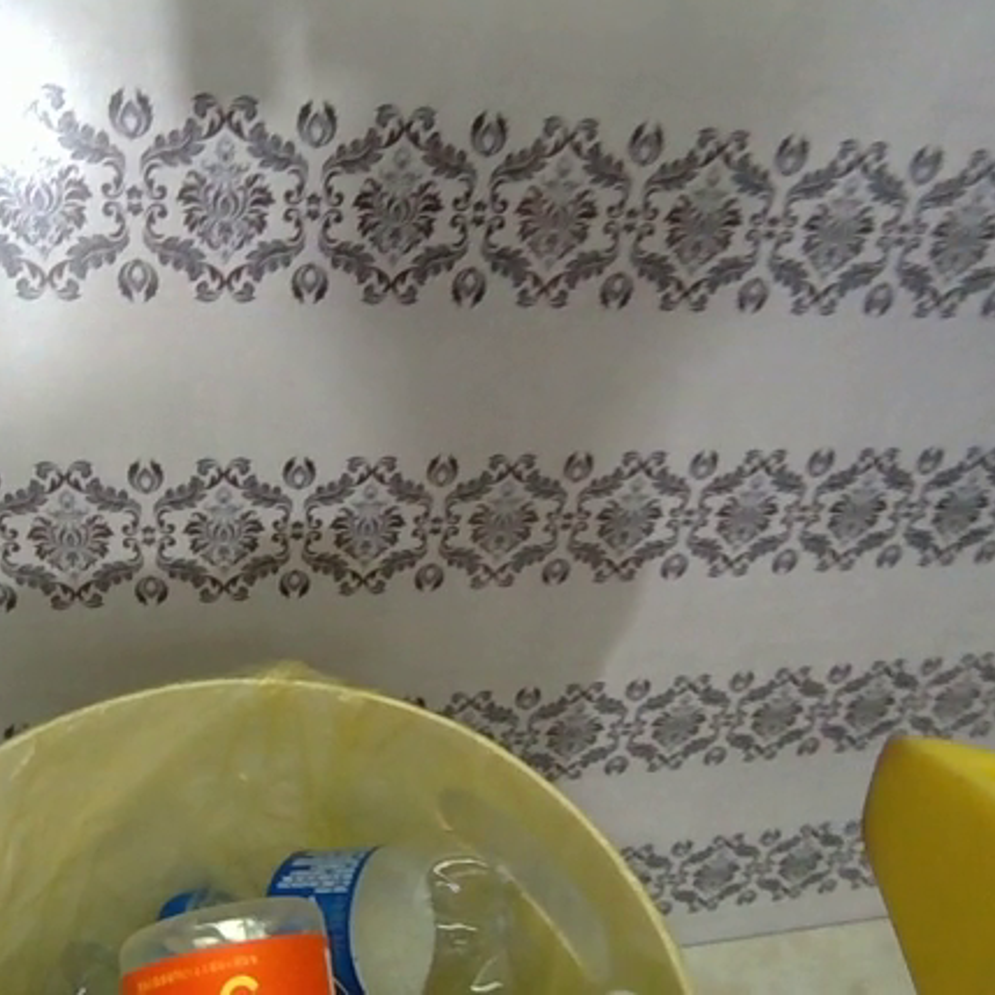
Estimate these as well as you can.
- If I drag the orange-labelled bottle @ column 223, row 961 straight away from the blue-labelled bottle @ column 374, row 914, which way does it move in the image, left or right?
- left
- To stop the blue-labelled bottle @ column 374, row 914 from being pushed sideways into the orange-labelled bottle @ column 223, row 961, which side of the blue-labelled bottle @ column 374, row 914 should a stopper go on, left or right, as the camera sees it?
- left
